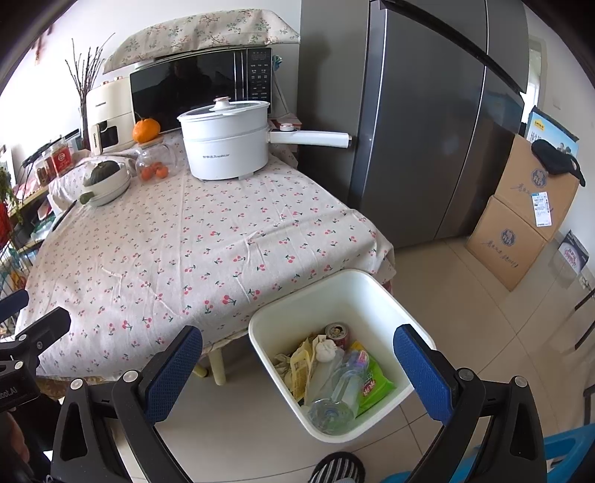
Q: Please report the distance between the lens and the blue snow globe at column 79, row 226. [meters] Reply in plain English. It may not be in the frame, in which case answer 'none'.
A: none
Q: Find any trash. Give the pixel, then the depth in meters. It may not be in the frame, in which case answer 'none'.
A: column 335, row 375, 0.319 m
